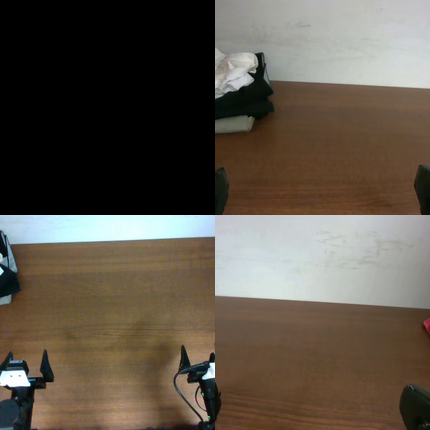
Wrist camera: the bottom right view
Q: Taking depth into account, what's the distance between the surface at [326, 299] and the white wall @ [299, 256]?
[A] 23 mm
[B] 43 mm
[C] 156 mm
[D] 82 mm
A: [C] 156 mm
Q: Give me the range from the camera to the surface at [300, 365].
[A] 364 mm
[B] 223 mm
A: [A] 364 mm
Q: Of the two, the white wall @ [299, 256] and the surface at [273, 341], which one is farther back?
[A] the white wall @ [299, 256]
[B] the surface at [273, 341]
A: [A] the white wall @ [299, 256]
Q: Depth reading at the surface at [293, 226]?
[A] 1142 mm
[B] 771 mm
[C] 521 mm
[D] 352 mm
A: [C] 521 mm
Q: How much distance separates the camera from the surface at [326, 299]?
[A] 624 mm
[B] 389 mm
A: [A] 624 mm
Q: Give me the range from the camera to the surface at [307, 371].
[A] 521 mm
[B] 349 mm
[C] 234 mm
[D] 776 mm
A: [B] 349 mm
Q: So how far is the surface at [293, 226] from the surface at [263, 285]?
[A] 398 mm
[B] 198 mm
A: [B] 198 mm
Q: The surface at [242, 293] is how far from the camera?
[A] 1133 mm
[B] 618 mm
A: [B] 618 mm
